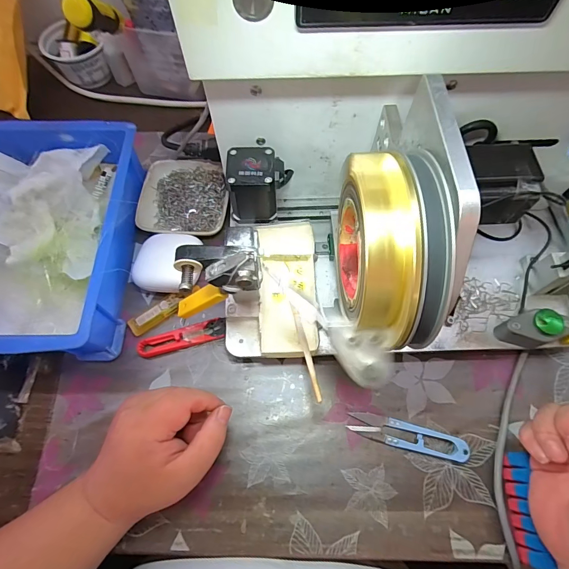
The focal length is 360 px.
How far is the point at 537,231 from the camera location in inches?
15.12

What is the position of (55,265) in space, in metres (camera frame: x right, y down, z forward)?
(-0.221, -0.019, 0.348)

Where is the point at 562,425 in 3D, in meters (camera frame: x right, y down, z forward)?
(0.196, 0.100, 0.254)

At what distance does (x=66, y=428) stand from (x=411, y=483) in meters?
0.314

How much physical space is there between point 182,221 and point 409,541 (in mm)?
370

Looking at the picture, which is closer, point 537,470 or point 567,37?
point 567,37

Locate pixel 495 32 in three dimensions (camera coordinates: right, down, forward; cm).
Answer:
(12.2, -14.6, 20.9)

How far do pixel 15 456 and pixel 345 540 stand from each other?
299mm

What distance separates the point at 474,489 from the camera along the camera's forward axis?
308mm

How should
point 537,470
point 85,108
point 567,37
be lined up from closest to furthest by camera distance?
point 567,37 < point 537,470 < point 85,108

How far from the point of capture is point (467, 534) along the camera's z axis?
29.5 centimetres

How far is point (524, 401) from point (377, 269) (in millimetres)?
253

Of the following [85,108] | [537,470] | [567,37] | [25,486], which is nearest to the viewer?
[567,37]

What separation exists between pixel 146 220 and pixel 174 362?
0.164 metres

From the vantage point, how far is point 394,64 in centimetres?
22.3

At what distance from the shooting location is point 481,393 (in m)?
0.339

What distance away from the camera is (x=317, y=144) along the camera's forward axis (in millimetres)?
331

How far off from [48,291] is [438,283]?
1.165 ft

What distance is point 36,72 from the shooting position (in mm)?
469

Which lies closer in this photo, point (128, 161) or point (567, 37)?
point (567, 37)

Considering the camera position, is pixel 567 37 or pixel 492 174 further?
pixel 492 174

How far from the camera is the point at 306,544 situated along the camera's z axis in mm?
293

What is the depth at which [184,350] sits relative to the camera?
359mm
